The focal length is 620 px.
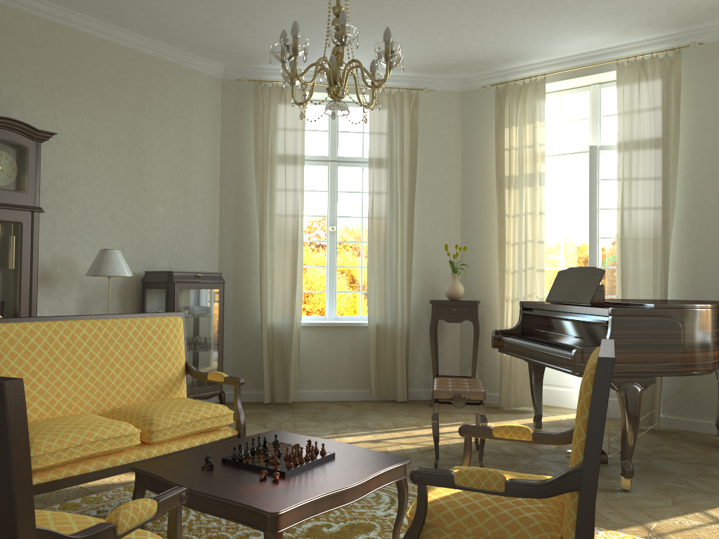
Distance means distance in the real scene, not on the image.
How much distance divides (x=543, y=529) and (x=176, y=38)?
551 centimetres

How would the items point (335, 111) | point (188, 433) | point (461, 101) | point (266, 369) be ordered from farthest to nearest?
point (461, 101) → point (266, 369) → point (188, 433) → point (335, 111)

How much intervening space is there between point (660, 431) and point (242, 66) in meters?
5.46

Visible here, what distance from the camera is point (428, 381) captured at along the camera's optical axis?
699 centimetres

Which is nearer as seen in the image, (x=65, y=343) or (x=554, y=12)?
(x=65, y=343)

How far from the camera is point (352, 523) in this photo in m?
3.33

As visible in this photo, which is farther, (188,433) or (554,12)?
(554,12)

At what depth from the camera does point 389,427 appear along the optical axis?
5.61m

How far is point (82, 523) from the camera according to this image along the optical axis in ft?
5.99

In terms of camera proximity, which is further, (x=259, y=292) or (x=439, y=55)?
(x=259, y=292)

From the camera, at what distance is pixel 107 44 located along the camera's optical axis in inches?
225

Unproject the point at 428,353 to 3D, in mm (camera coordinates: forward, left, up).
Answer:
(6992, -777, -942)

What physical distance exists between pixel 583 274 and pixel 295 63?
2.76 meters

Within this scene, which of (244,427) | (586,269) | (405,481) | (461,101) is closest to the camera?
(405,481)

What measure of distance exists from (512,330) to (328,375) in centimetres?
234

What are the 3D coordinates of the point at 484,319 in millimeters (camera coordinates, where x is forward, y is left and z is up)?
(6861, -1381, -553)

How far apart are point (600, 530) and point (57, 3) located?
219 inches

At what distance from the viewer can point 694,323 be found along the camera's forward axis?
3.97 m

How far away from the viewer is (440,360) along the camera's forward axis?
7.01 meters

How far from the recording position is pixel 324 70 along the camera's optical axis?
312 centimetres

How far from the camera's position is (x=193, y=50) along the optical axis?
622 cm

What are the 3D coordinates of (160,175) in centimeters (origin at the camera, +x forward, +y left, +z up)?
(614, 196, 93)

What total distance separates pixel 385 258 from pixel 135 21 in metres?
3.32
